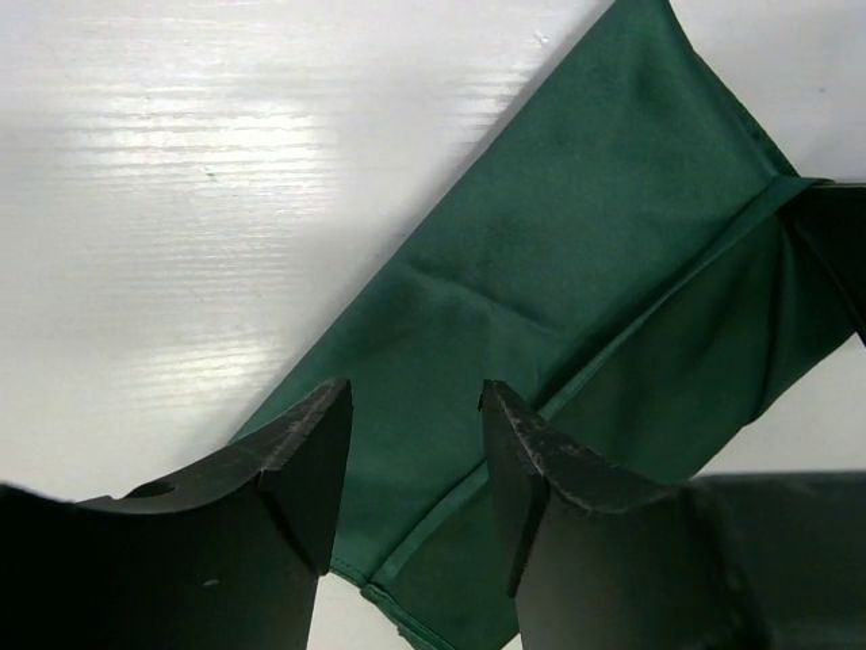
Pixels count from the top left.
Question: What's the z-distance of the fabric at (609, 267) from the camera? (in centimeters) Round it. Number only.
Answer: 21

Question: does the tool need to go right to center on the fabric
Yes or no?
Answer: yes

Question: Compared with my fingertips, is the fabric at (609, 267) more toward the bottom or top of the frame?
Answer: top

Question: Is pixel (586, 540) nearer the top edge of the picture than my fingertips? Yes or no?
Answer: no

